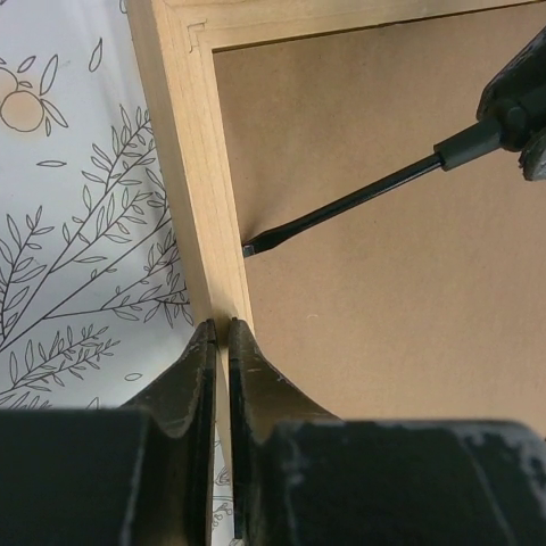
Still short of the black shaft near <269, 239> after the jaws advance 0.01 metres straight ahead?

yes

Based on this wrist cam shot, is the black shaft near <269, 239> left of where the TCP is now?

no

